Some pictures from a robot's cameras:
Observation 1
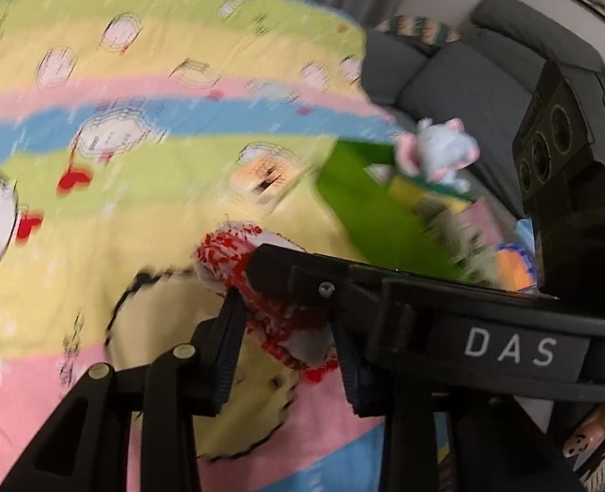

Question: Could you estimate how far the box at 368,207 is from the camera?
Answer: It's 268 mm away.

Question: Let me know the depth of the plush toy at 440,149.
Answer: 307 mm or so.

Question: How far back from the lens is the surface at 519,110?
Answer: Its depth is about 616 mm.

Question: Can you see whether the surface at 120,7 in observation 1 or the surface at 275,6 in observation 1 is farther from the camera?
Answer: The surface at 275,6 in observation 1 sits farther back.

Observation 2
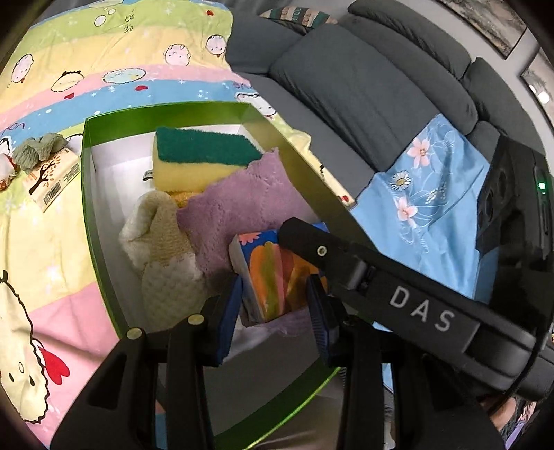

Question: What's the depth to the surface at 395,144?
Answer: I'd estimate 503 mm.

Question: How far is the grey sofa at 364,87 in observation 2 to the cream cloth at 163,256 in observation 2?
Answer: Looks like 684 mm.

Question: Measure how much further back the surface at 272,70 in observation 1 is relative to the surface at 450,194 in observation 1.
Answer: The surface at 272,70 in observation 1 sits 266 mm further back.

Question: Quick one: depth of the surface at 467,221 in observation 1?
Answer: 273 mm.

